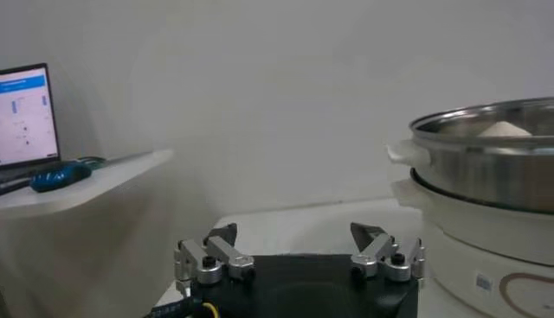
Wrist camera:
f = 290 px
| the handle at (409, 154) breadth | 5 centimeters |
